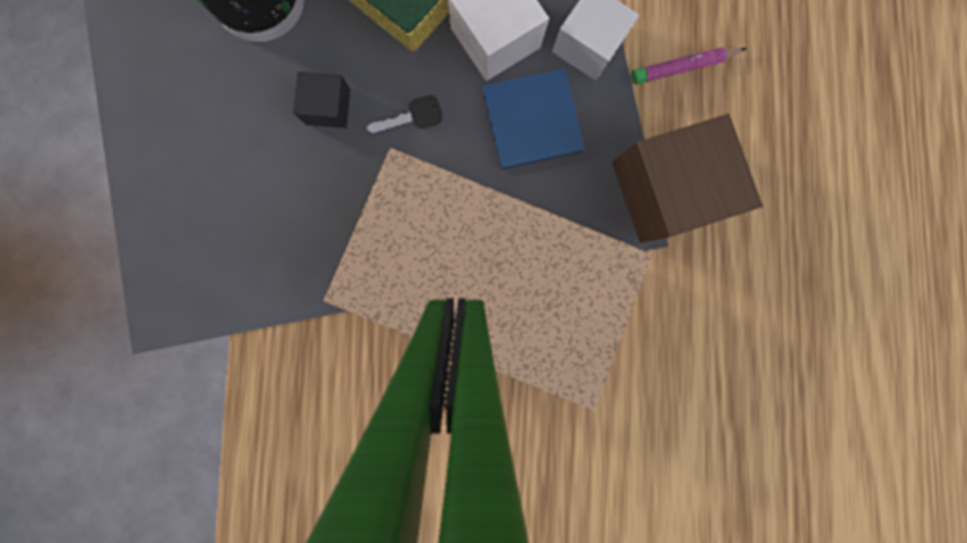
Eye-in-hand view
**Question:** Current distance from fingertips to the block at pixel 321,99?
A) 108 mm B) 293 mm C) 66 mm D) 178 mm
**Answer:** B) 293 mm

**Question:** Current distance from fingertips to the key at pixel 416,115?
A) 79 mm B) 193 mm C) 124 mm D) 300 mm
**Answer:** D) 300 mm

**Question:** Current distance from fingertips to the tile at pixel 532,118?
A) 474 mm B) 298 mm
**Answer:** B) 298 mm

